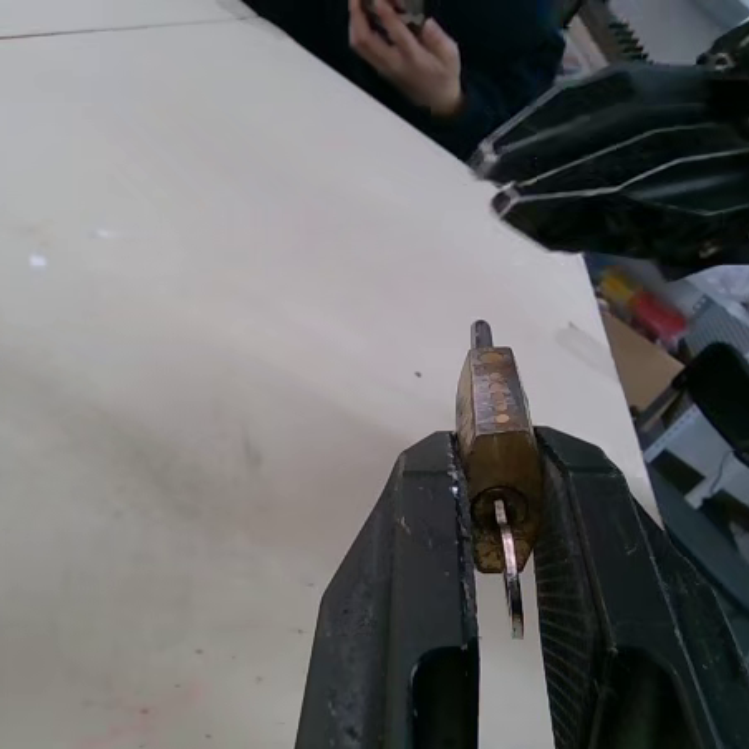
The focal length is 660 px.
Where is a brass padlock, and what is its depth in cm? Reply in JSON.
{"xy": [494, 436], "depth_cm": 9.0}
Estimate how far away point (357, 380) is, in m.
0.260
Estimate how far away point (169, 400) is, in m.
0.194
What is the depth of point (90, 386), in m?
0.181
